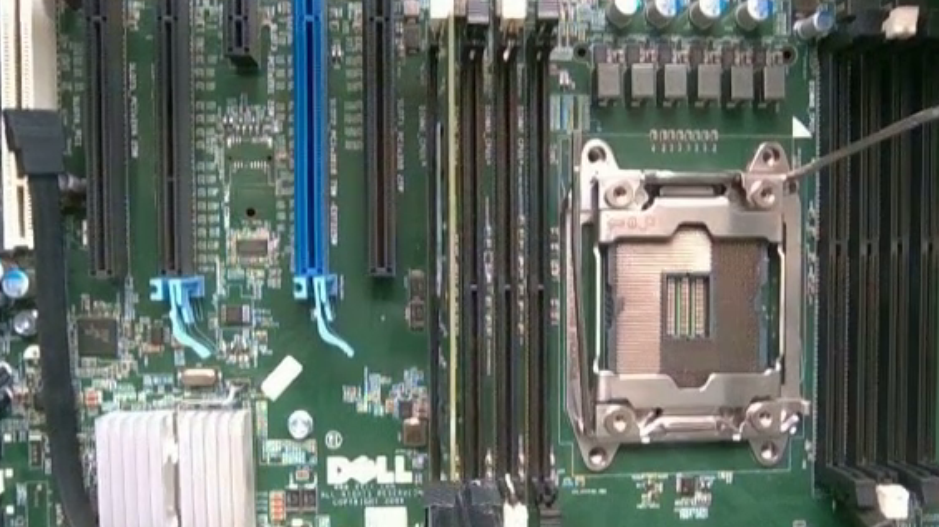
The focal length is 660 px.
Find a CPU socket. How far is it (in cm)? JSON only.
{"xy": [683, 286], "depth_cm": 20.4}
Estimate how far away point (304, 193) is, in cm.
19.2
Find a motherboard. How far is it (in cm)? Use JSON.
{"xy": [432, 198], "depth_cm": 20.1}
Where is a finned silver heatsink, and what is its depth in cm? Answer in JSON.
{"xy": [173, 466], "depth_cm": 19.3}
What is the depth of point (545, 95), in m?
0.20
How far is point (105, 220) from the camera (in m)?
0.19
